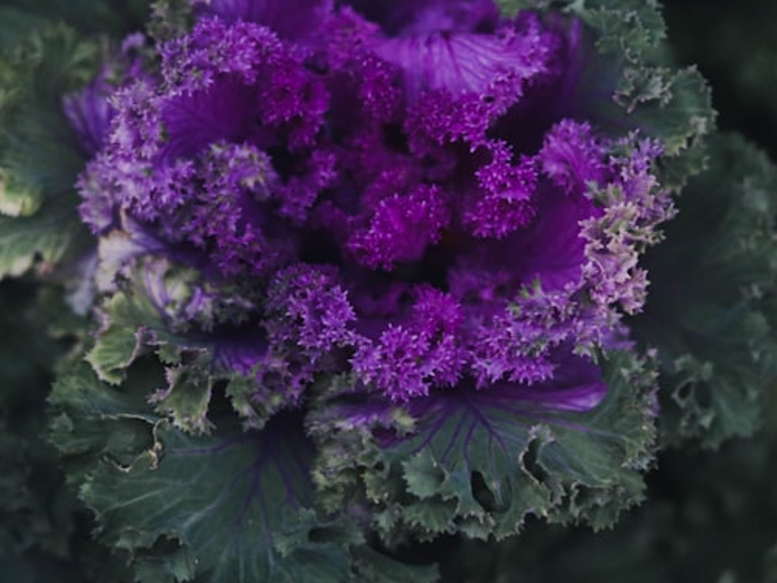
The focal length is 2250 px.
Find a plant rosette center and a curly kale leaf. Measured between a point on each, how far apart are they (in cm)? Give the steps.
Plant rosette center: pixel (365, 185), depth ≈ 73.0 cm
Curly kale leaf: pixel (219, 513), depth ≈ 69.1 cm
Difference in the image plane ≈ 11.2 cm
Depth difference = 73.0 - 69.1 = 3.9 cm
Distance = sqrt(difference in the image plane^2 + depth difference^2) = sqrt(11.2^2 + 3.9^2) = 11.9 cm
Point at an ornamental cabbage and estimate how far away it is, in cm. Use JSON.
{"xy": [313, 205], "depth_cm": 73.0}
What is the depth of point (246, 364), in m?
0.702
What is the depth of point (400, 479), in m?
0.685
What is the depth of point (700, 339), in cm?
73.7
